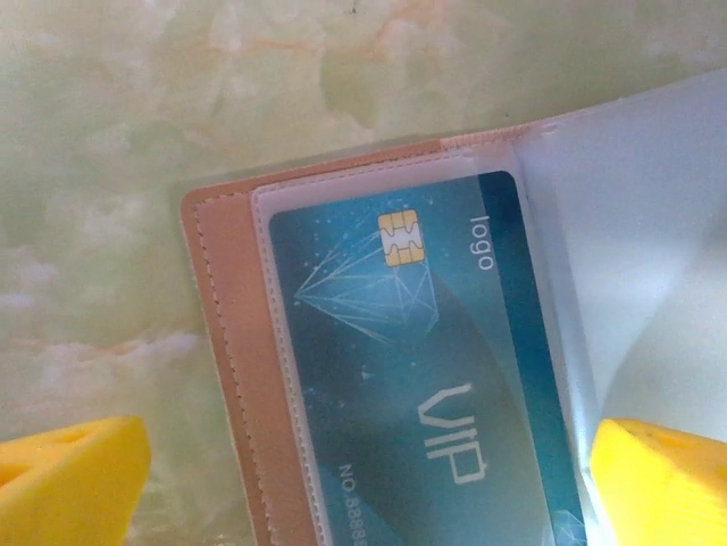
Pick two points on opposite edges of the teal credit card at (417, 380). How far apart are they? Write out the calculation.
Actual size ~ 5.7 cm
Opposite edges: (298, 402), (549, 356)
Apparent size = sqrt((549 - 298)**2 + (402 - 356)**2) = 255 px
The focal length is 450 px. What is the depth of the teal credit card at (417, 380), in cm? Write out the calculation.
Distance from the camera = focal length * actual size / apparent size = 450 * 5.7 / 255 = 10.1 cm
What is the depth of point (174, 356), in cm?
10.0
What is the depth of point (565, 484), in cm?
9.8
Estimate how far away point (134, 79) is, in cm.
10.3
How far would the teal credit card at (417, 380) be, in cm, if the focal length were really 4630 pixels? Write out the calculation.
Distance from the camera = focal length * actual size / apparent size = 4630 * 5.7 / 255 = 103.5 cm
